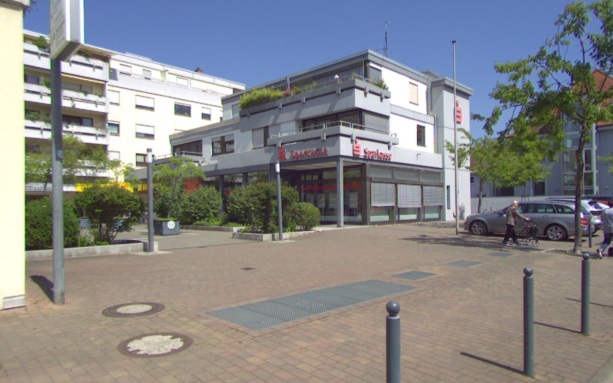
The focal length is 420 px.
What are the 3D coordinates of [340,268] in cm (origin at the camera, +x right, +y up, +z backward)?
(72, -159, -908)

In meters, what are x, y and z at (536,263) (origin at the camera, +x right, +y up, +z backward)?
(5.45, -1.64, -10.23)

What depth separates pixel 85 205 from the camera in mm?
11577

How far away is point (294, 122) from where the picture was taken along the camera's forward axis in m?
25.8

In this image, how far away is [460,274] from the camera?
8569 millimetres

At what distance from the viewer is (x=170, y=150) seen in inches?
1415

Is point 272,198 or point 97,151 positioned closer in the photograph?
point 272,198

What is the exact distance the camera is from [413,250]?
40.4ft

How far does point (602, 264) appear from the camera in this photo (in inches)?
402

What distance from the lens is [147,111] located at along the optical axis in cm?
3989

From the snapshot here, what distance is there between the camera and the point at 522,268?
9467 mm

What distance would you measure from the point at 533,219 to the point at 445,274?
7790mm

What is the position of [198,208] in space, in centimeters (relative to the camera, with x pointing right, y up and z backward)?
(-673, -99, -2561)

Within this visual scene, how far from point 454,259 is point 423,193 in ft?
56.5

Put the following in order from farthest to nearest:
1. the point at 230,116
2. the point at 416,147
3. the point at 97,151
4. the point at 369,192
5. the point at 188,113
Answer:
the point at 188,113 > the point at 97,151 > the point at 230,116 > the point at 416,147 > the point at 369,192

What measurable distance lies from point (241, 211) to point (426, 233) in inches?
403

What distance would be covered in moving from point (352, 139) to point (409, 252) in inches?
412

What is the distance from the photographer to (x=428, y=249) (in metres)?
12.8

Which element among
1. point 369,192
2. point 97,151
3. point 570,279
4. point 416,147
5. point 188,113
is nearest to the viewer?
point 570,279

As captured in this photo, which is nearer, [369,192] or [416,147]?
[369,192]

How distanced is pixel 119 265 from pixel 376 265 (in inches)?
226

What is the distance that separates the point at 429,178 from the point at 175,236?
16.6 m

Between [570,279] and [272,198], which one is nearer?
[570,279]
